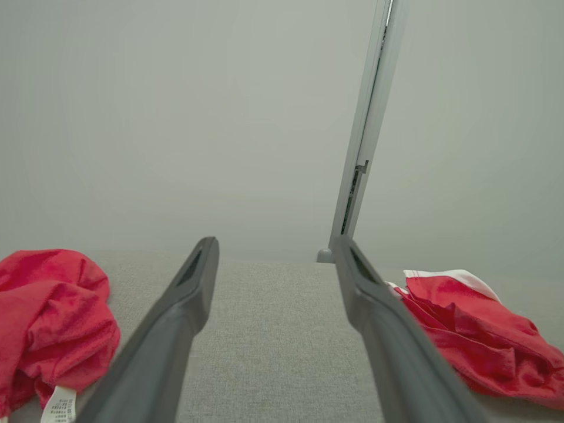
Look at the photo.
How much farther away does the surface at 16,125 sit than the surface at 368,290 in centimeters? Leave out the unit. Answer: 59.1
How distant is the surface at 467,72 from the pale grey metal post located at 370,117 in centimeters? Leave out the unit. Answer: 25.7
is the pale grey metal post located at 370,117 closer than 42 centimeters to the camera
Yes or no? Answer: no
